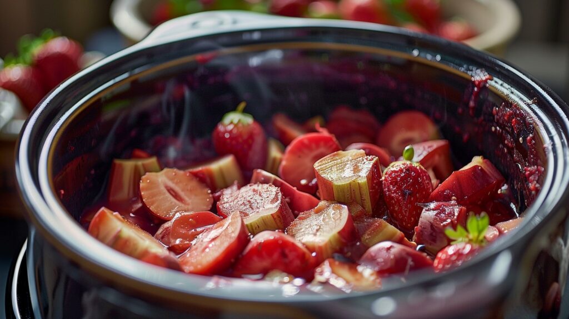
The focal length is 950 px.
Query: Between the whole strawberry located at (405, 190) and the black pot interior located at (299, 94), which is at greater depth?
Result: black pot interior
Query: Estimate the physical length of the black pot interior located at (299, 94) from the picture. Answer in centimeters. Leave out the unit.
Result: 24.2
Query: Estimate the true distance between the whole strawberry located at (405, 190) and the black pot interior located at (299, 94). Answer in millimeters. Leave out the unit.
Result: 118
